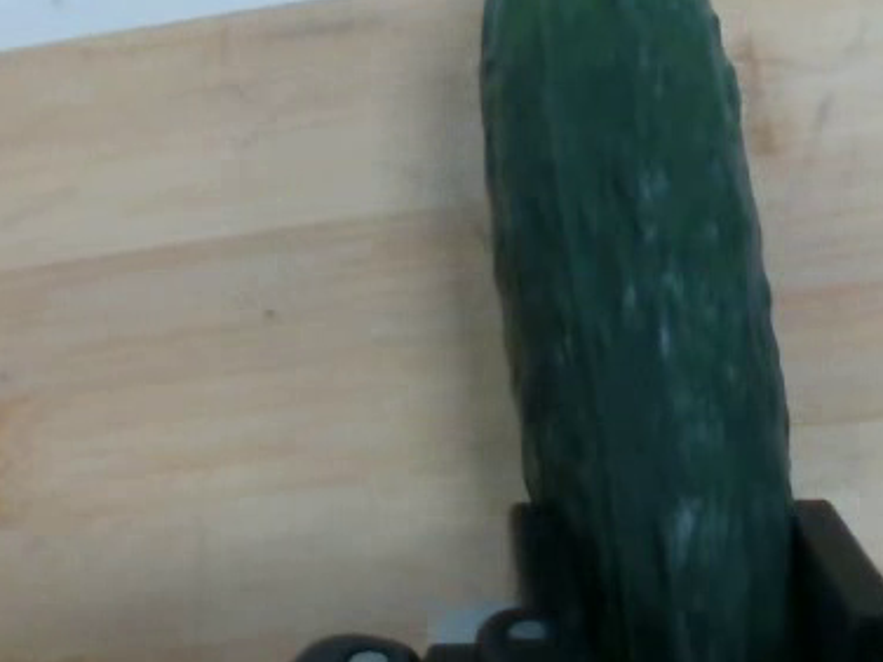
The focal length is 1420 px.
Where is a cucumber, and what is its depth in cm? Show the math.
Location: (625, 224)
Edge pixels: (507, 355), (769, 316)
Span in pixels = √((769 - 507)² + (355 - 316)²) = 265 px
True span ≈ 3.5 cm
Distance = focal length · true span / span in pixels = 1420 · 3.5 / 265 = 18.8 cm
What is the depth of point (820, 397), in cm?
21.7
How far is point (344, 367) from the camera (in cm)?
23.0
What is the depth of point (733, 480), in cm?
17.3
